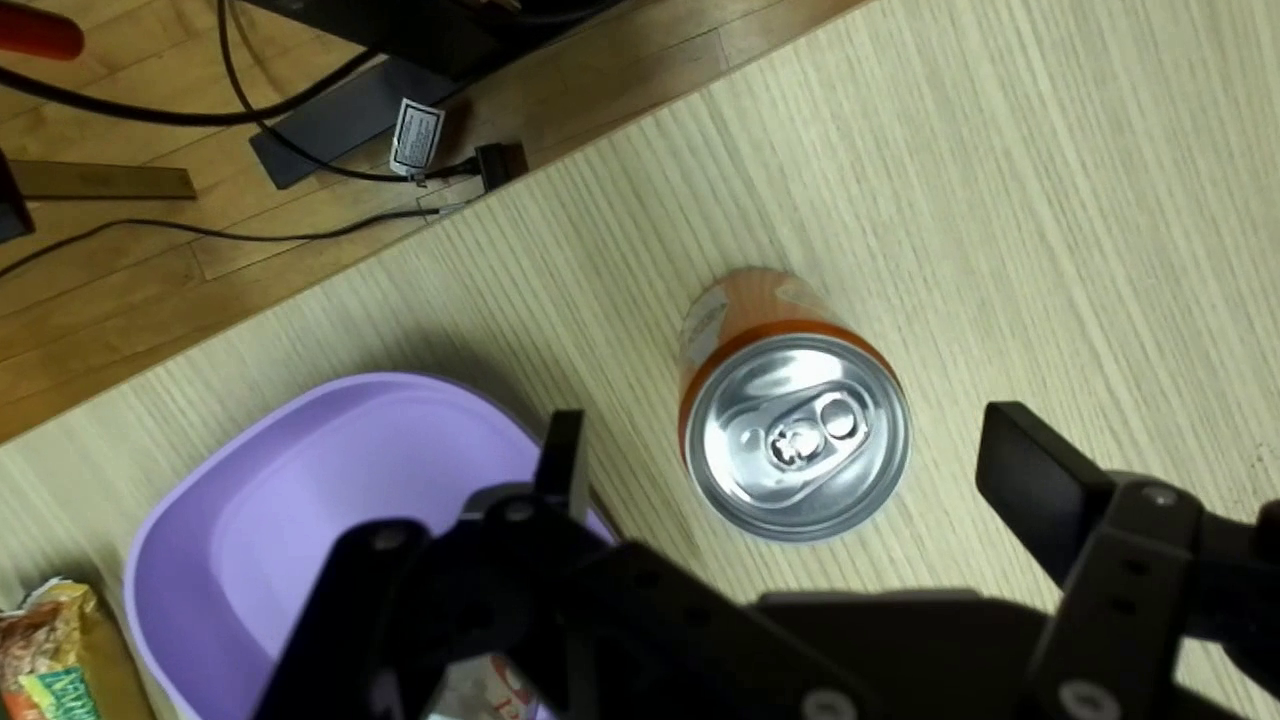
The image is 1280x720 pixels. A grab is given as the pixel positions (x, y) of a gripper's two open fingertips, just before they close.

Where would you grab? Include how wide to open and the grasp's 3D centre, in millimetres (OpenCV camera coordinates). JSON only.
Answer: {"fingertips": [[652, 454], [914, 346]], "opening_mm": 78, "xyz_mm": [37, 14, 203]}

